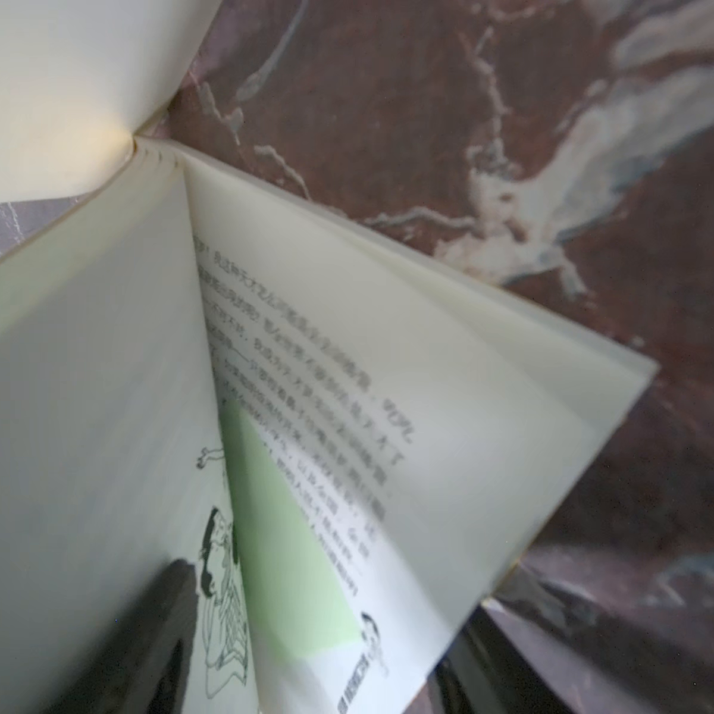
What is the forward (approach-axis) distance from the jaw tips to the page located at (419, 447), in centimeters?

0.7 cm

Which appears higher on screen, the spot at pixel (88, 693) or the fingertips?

the fingertips

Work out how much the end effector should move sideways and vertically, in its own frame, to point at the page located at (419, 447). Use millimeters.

right by 24 mm, up by 31 mm

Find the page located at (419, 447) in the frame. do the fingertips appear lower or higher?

lower

